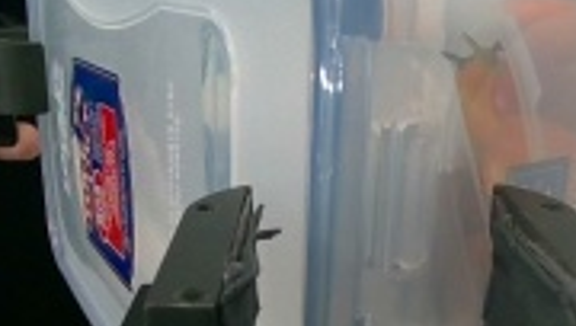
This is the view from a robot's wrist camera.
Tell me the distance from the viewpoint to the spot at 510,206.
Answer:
9.6 cm from the camera.
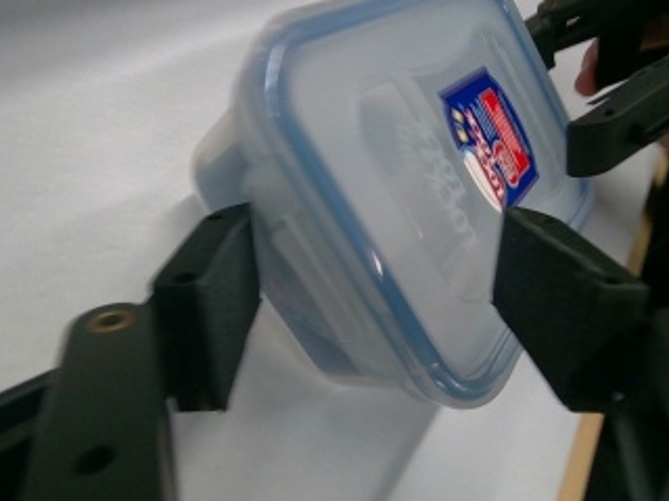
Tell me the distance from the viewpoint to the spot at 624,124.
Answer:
13.5 cm from the camera.
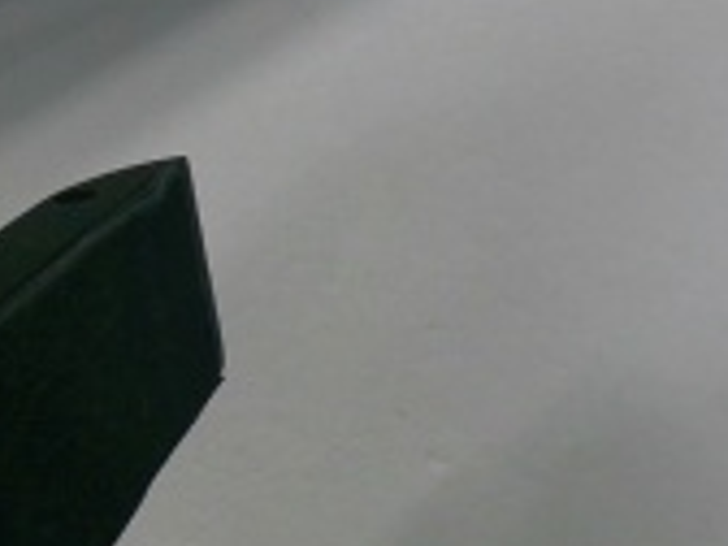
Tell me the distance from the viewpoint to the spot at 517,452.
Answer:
14.2 cm from the camera.
